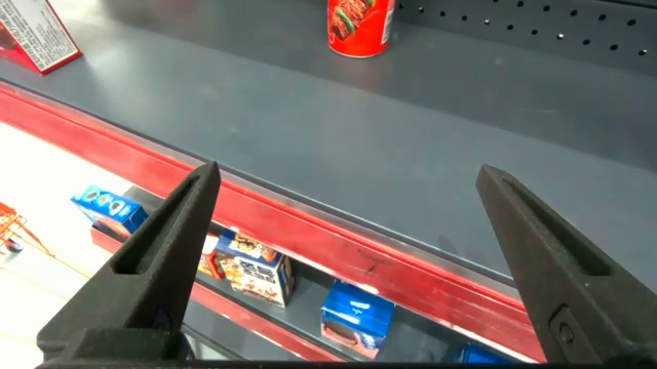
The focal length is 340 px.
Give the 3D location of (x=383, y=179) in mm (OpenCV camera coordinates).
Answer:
(45, -3, 278)

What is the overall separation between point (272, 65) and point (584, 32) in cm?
34.1

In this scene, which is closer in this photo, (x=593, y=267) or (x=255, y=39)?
(x=593, y=267)

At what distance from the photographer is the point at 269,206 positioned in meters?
0.27

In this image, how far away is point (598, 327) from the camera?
6.9cm

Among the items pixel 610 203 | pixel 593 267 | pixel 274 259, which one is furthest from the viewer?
pixel 274 259

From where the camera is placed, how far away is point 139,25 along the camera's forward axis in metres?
0.41

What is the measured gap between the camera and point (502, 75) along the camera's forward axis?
1.234ft

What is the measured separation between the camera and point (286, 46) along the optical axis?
0.39 m

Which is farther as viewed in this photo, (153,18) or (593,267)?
(153,18)

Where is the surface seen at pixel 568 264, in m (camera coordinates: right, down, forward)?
(0.058, 0.020, 0.080)

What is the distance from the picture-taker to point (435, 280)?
24.1 cm

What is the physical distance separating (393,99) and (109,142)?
27.2 cm

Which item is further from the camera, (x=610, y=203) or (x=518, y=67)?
(x=518, y=67)

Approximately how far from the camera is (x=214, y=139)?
296 mm

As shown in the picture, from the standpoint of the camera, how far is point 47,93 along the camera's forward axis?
0.33 metres

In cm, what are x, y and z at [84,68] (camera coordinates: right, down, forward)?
(-25.9, -12.3, 35.1)

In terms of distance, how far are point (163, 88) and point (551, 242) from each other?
0.35 meters

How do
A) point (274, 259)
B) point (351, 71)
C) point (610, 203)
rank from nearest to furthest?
1. point (610, 203)
2. point (351, 71)
3. point (274, 259)

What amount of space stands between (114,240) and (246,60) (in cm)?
49.4

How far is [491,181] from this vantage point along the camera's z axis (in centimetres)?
11.5

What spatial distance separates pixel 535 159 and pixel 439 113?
0.311 ft

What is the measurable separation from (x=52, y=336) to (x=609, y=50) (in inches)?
19.80
